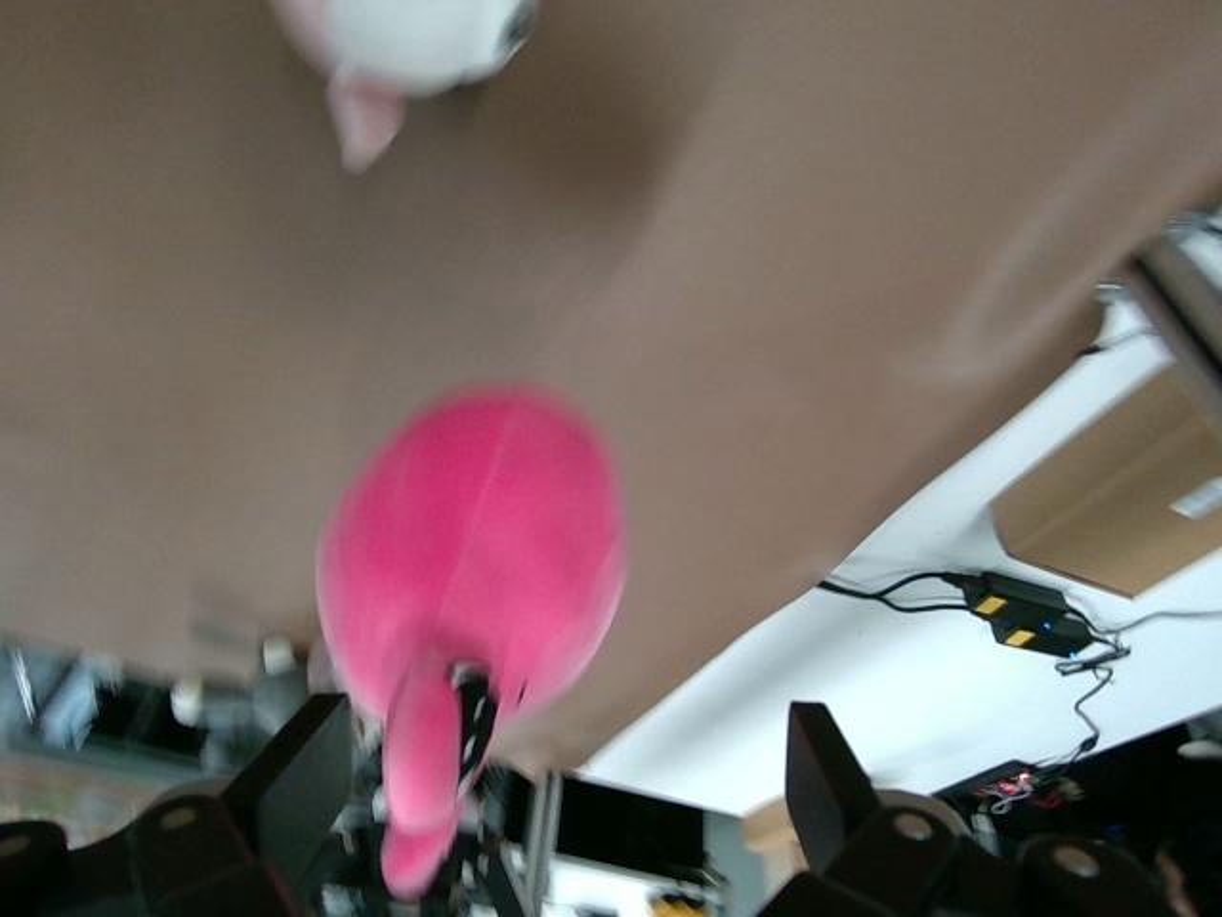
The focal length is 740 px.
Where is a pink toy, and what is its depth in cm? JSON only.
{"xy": [480, 562], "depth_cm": 27.8}
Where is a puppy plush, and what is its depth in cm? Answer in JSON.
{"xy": [403, 29], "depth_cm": 32.7}
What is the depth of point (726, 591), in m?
0.879
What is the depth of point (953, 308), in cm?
57.1
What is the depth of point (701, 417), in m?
0.676
